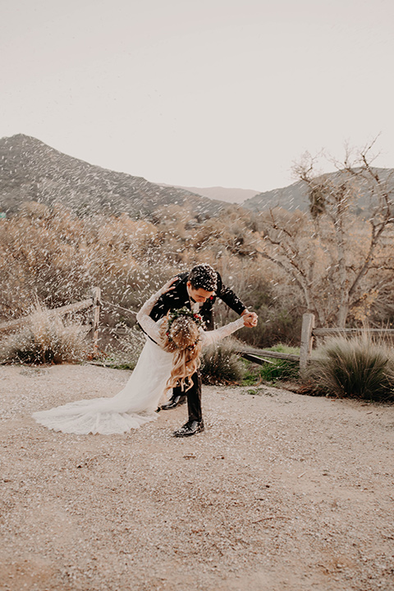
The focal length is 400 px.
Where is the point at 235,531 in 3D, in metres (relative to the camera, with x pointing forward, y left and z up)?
(2.46, -0.24, -1.45)

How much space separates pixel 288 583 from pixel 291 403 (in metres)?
4.07

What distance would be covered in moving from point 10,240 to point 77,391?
10.8 meters

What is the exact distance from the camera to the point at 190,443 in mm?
3957

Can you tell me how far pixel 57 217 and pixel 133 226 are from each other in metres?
3.26

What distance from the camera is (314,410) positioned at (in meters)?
5.55

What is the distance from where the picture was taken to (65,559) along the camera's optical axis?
7.01 feet

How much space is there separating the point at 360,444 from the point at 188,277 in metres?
2.55

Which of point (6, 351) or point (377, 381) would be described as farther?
point (6, 351)

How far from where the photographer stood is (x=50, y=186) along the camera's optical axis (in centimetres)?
2519

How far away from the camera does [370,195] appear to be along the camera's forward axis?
12281 millimetres

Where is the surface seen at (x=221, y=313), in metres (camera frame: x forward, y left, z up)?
(13.73, -0.83, -0.60)

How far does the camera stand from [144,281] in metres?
15.3

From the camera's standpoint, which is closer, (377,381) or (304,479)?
(304,479)

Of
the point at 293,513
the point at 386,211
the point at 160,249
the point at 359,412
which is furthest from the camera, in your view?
the point at 160,249

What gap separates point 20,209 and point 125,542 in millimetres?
18326

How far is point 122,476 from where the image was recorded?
10.4 ft

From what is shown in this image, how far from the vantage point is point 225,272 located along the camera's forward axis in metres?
15.1

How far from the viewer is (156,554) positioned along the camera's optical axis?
221 cm

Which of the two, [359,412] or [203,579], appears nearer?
[203,579]

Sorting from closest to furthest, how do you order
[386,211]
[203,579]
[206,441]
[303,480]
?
1. [203,579]
2. [303,480]
3. [206,441]
4. [386,211]

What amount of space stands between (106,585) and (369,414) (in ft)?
14.3

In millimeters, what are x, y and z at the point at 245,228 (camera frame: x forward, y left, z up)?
(17953, -2144, 2987)
